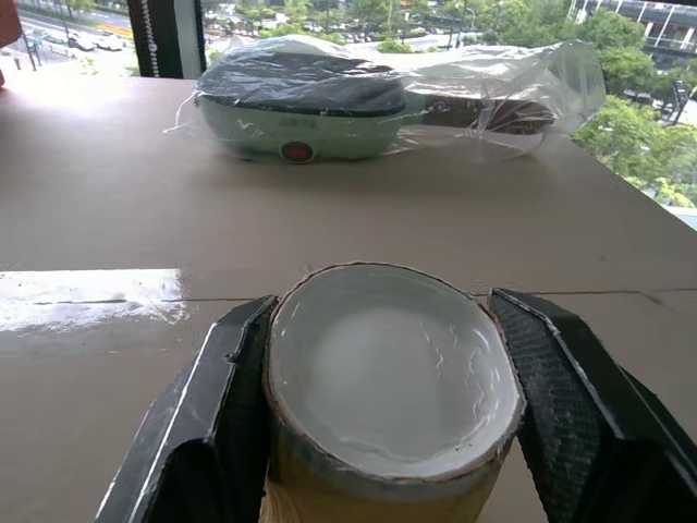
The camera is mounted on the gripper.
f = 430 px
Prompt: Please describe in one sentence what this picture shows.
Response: A black gripper holds a cup with a pale, round, glossy face above a brownish surface, with a green object wrapped in clear plastic behind it and trees and buildings visible beyond.

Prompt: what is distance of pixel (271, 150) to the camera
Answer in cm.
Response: 34.6 cm.

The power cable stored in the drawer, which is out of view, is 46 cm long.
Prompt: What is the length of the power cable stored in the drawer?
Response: 46 cm

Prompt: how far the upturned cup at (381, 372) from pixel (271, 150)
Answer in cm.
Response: 29.3 cm.

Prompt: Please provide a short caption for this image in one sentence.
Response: A gripper grasps a cup near a plastic-wrapped green object by a window.

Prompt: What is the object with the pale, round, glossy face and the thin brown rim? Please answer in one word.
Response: Cup

